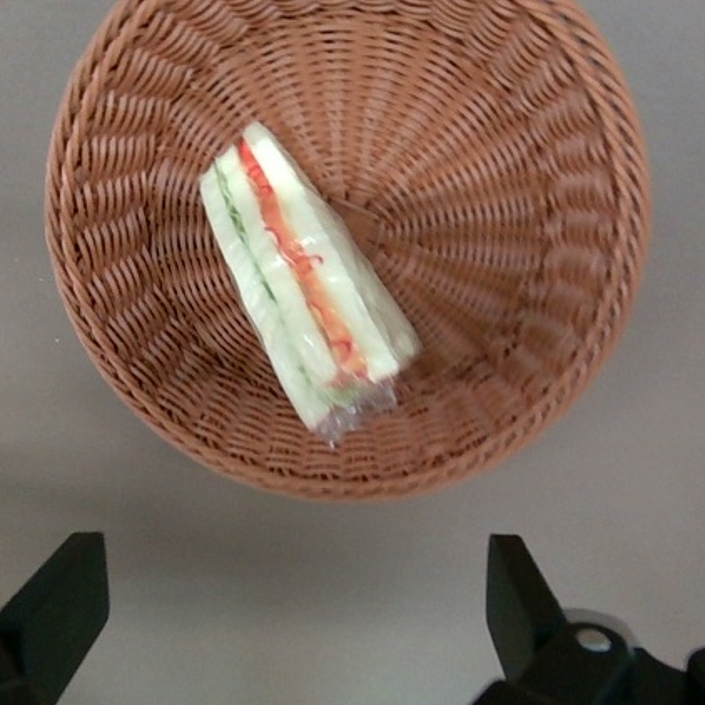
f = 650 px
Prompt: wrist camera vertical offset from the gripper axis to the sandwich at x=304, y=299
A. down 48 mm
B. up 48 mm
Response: B

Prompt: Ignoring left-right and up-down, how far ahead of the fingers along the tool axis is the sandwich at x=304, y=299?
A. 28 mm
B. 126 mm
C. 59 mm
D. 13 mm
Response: B

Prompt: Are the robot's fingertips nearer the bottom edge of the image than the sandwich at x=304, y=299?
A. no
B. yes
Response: B

